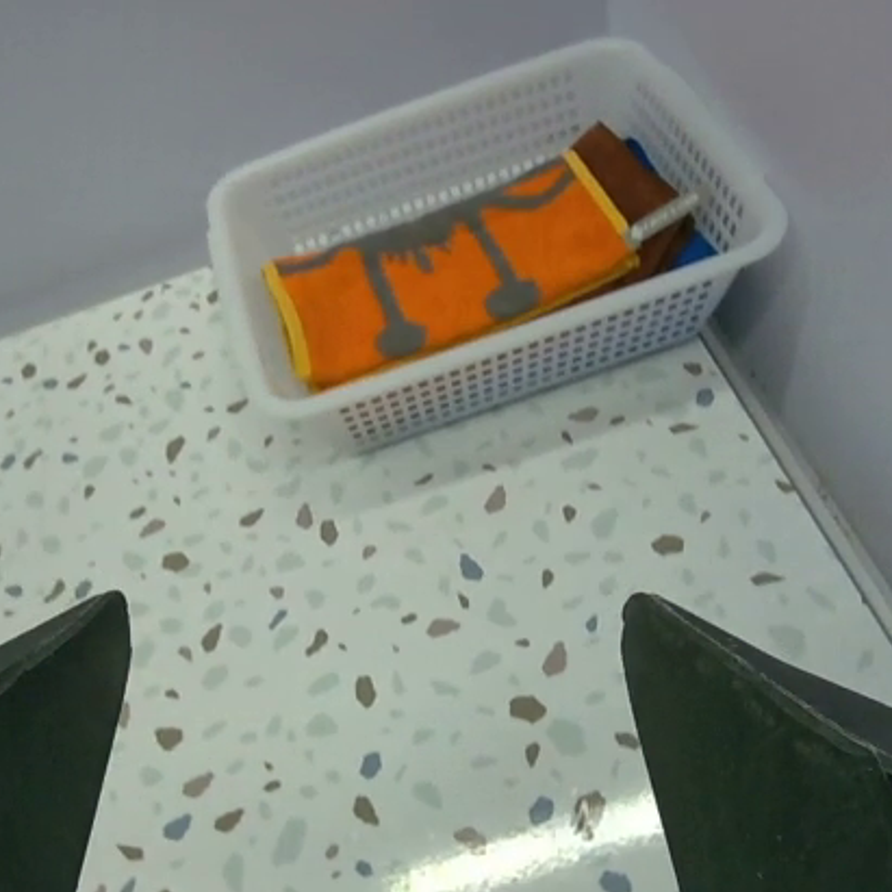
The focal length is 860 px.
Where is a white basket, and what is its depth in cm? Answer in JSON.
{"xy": [424, 153], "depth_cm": 67.4}
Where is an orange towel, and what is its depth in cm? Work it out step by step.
Position in the image: (506, 255)
Edge pixels: (285, 332), (617, 210)
Span in pixels = √((617 − 285)² + (332 − 210)²) = 354 px
Real span ≈ 24.6 cm
Distance from the camera = focal length × real span ÷ span in pixels = 860 × 24.6 ÷ 354 = 59.8 cm
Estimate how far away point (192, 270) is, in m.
0.778
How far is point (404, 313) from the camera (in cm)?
60.2
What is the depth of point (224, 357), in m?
0.701
